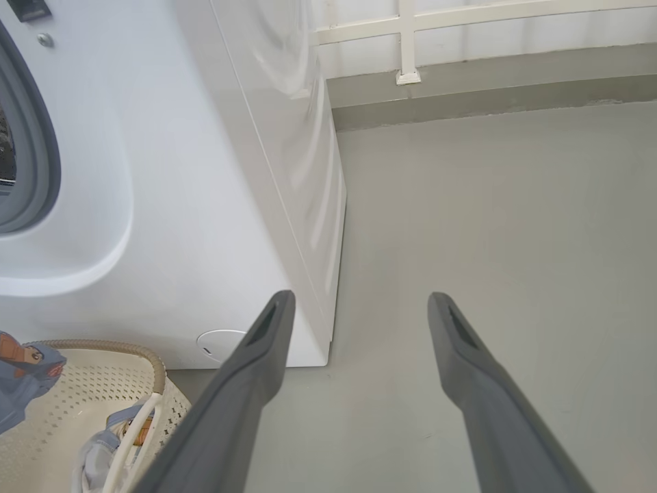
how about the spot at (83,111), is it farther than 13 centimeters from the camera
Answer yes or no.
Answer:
yes
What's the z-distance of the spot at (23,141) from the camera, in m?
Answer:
0.264
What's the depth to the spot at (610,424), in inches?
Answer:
13.7
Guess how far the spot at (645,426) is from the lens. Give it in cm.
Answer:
33.7
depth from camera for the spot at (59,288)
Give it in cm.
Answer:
38.3
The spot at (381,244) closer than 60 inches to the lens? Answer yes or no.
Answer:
yes
